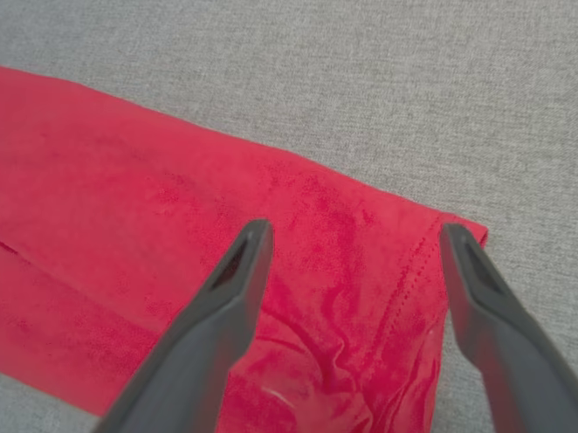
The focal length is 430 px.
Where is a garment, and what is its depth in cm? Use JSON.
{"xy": [43, 197], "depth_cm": 21.9}
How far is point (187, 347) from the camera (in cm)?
7.1
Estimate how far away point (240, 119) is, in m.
0.212
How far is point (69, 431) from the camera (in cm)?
19.8
